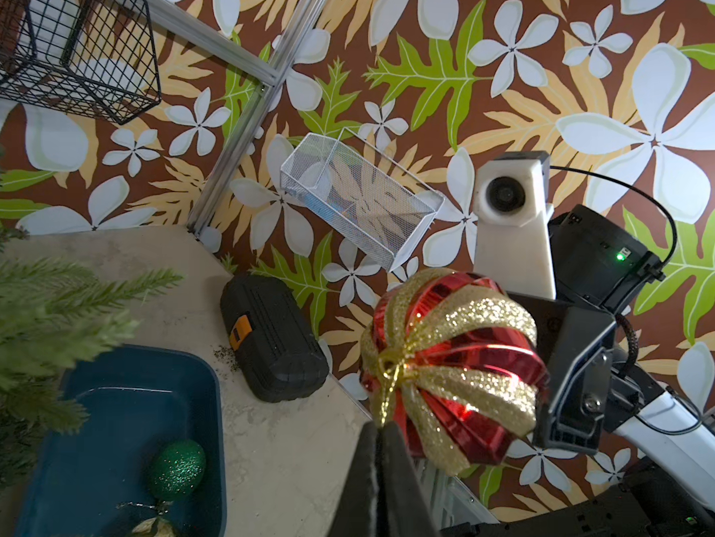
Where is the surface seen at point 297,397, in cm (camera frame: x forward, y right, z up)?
(62.6, -10.5, -21.6)

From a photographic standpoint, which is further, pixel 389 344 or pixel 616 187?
pixel 616 187

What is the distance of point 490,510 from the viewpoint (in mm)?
726

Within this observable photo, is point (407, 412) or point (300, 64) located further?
point (300, 64)

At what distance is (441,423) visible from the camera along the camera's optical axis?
4.48 inches

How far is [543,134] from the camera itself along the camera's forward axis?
0.566 metres

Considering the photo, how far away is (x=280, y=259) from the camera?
823 mm

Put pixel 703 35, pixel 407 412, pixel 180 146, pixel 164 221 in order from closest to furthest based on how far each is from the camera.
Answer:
pixel 407 412
pixel 703 35
pixel 180 146
pixel 164 221

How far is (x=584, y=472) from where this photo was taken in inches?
25.14

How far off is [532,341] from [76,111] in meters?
0.648

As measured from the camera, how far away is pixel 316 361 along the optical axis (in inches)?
25.19

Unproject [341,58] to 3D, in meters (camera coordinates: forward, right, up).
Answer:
(0.685, -0.032, 0.409)

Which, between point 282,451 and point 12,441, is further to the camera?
point 282,451

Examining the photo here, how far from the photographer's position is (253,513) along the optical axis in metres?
0.460

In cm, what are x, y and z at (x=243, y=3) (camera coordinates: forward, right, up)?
(58.0, -19.7, 43.1)

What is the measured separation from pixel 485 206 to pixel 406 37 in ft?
1.912

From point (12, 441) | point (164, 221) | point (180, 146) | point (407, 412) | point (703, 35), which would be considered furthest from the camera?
point (164, 221)

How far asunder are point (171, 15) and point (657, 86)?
75.0cm

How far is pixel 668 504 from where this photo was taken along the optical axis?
34.2cm

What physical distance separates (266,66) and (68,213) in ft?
1.434

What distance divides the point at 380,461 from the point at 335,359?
75.2 cm

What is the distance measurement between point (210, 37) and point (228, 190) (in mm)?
349

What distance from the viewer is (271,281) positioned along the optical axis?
73.7 centimetres
